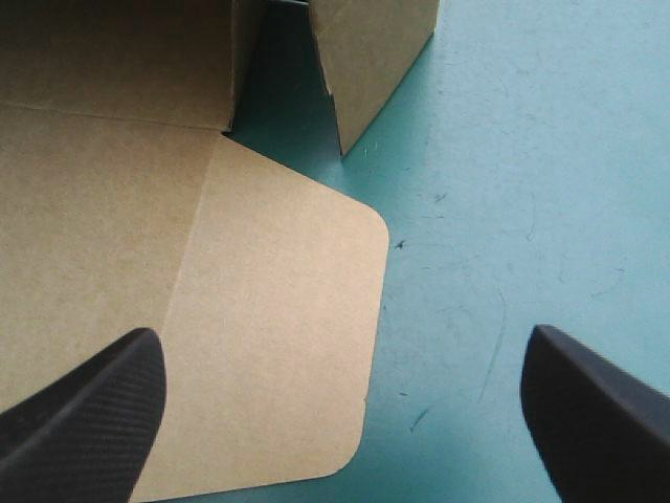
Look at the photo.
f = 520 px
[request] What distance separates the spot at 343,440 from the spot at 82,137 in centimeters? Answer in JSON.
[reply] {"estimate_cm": 19.4}
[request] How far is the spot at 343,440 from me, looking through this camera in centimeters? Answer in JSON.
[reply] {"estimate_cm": 21.9}
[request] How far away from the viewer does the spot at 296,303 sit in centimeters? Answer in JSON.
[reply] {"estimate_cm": 24.0}
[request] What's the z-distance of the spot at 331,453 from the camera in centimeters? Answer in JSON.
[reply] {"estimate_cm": 21.7}
